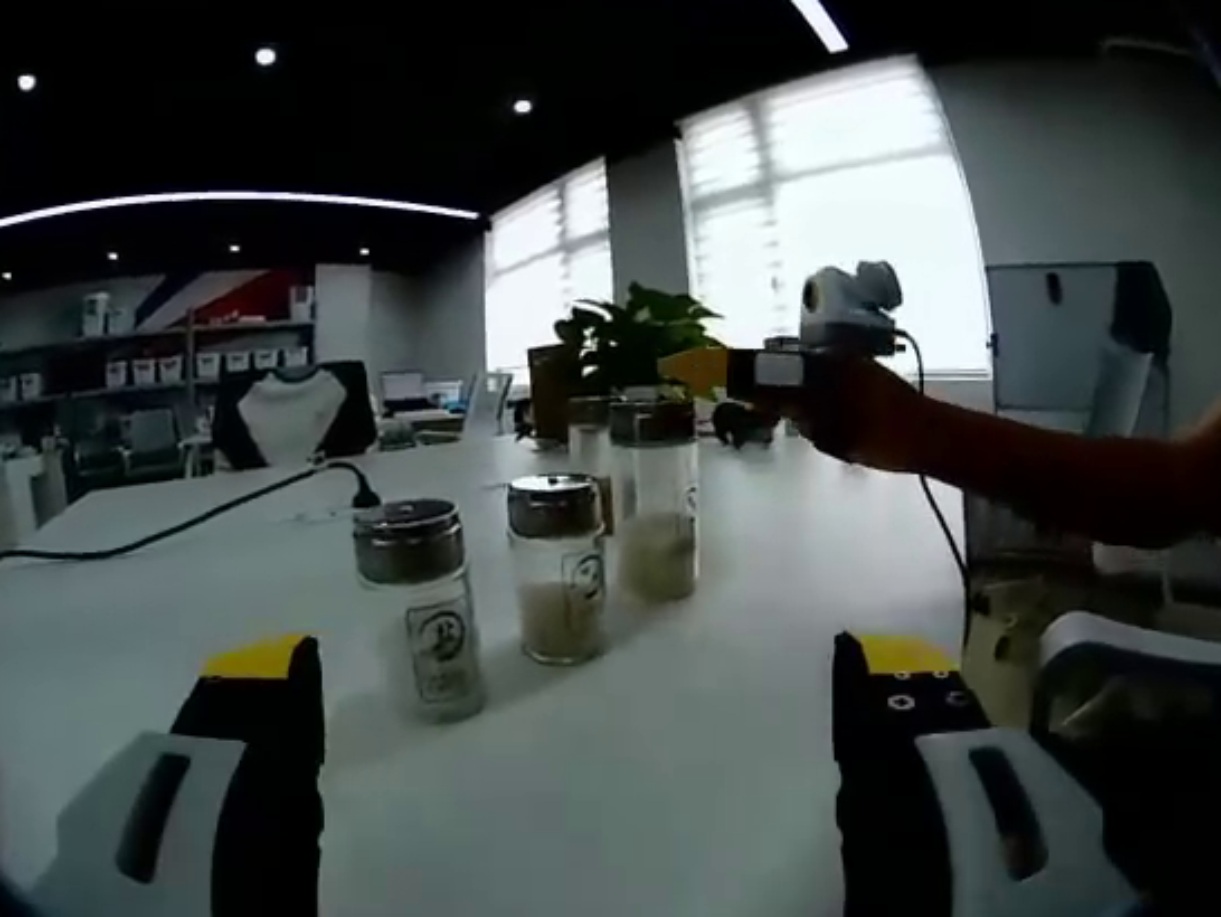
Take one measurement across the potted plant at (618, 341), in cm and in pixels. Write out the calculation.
Real size: about 30.1 cm
Opposite edges: (578, 366), (691, 299)
Size in the image = sqrt((691 - 578)^2 + (366 - 299)^2) = 131 px
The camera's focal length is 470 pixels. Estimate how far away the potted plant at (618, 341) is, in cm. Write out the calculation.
Depth = focal length * real size / size in the image = 470 * 30.1 / 131 = 108.0 cm
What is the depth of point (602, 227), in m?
3.21
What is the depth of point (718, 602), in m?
0.27
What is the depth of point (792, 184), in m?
2.12
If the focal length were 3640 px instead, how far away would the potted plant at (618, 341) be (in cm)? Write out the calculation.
Depth = focal length * real size / size in the image = 3640 * 30.1 / 131 = 836.4 cm
